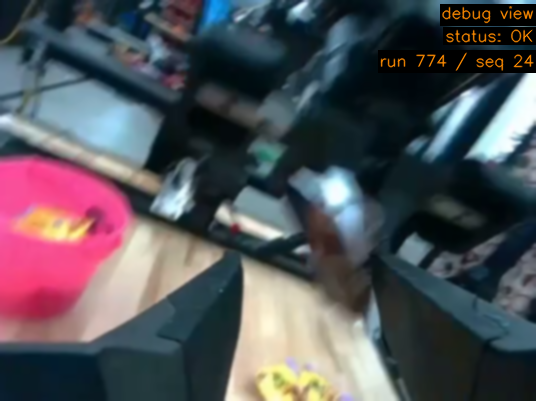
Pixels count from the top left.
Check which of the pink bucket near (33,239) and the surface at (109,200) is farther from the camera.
The surface at (109,200)
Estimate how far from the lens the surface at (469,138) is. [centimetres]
63.1 centimeters
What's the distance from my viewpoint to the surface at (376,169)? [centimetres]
17.6 centimeters
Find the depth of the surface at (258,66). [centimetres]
16.2 centimeters
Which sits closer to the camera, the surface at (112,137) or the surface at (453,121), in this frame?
The surface at (453,121)
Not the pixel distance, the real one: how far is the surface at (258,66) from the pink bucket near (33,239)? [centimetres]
26.2 centimeters
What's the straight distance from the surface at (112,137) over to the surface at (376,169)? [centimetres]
317.9 centimeters
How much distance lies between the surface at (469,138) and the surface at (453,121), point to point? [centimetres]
4.1 centimeters
